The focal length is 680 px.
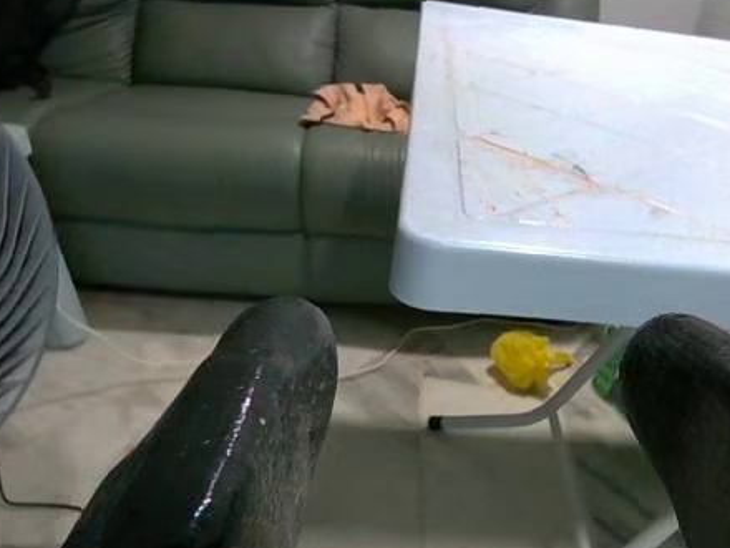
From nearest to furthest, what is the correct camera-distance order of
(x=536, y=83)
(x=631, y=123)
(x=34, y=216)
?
(x=34, y=216)
(x=631, y=123)
(x=536, y=83)

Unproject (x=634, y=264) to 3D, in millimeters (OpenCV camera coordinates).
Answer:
(145, -5, 351)

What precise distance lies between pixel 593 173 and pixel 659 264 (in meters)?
0.121

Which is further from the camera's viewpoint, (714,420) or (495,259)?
(495,259)

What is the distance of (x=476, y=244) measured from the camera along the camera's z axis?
0.359m

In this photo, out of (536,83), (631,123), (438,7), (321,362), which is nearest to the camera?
(321,362)

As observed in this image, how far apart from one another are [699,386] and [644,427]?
0.055 feet

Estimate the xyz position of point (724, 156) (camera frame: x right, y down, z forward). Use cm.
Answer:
(27.9, -9.1, 50.2)

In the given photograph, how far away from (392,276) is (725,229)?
7.99 inches

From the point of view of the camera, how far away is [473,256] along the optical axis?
358mm

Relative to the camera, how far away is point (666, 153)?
1.630 ft

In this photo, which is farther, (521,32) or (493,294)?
(521,32)

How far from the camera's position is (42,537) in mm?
1019

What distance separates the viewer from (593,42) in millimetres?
858

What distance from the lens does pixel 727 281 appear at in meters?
0.347

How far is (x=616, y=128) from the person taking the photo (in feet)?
1.788

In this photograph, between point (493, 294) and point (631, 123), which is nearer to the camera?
point (493, 294)

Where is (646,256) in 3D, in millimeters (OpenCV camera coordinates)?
(153, -9, 355)

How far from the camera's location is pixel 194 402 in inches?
2.85

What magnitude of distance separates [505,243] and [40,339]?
0.300 meters

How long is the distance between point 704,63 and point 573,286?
1.980 feet

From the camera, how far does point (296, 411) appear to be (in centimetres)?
7.9

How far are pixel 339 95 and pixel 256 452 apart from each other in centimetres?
144.9
